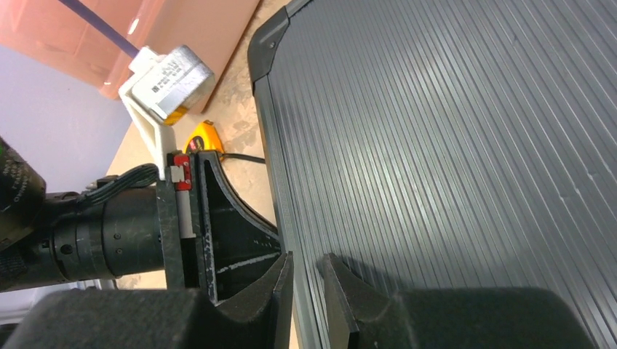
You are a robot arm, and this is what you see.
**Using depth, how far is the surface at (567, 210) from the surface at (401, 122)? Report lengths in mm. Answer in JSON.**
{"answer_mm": 71}

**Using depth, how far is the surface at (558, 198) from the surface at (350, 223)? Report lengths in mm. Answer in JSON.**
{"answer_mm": 82}

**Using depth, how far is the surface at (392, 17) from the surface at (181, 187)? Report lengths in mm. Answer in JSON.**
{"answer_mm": 147}

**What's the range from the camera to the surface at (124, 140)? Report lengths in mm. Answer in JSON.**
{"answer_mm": 572}

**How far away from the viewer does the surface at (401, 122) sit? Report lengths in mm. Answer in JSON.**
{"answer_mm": 146}

